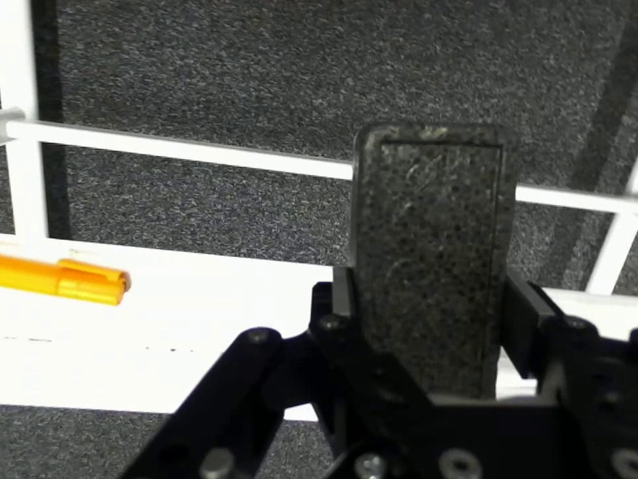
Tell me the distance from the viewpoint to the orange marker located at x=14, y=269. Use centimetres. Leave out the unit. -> 23.6
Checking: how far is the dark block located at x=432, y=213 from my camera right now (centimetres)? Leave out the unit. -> 14.7
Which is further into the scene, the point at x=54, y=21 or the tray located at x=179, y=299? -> point at x=54, y=21
